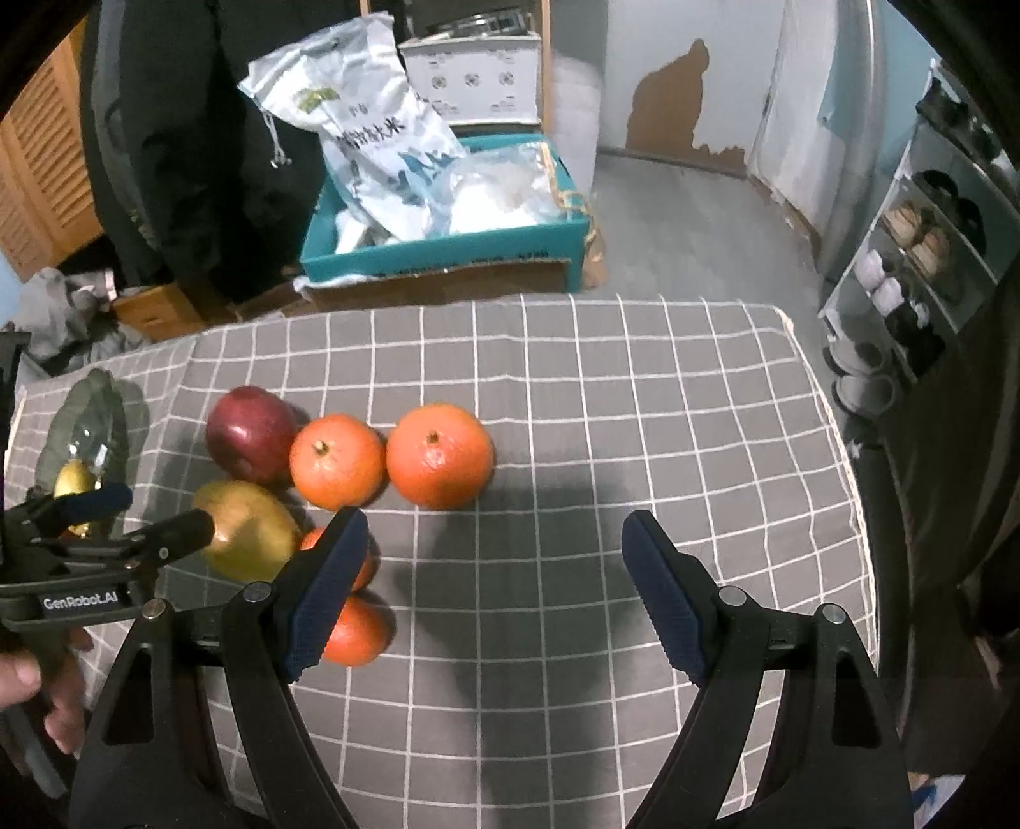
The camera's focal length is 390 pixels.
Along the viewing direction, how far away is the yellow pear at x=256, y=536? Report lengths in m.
Maybe 0.189 m.
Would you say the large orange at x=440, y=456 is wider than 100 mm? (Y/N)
N
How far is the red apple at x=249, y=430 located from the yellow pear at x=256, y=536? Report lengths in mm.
approx 69 mm
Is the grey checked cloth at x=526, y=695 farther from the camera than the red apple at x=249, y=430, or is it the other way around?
the red apple
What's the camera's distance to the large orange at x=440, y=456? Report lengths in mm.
Estimated at 220 mm.
